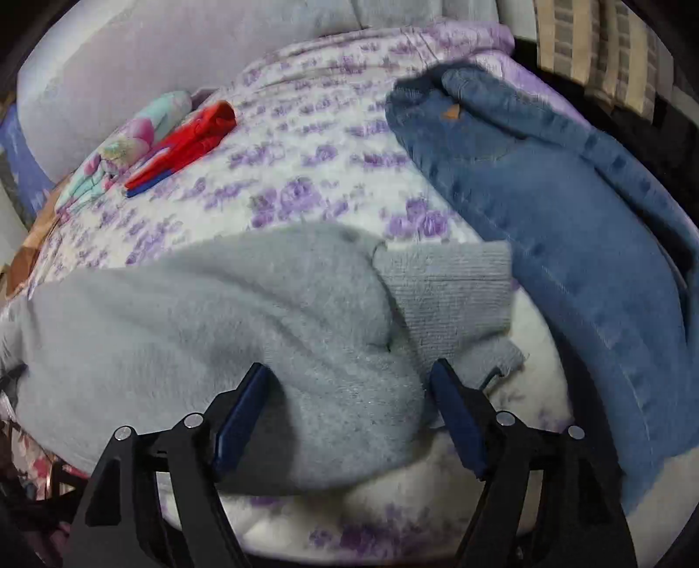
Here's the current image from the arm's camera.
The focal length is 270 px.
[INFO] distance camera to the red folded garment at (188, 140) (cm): 33
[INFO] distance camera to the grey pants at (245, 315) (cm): 12
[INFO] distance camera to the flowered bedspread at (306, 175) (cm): 24
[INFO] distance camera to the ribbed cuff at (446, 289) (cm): 12
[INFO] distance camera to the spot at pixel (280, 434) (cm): 10
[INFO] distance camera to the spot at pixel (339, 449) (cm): 10
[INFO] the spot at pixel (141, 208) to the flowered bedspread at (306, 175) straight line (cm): 29
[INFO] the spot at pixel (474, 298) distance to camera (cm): 12
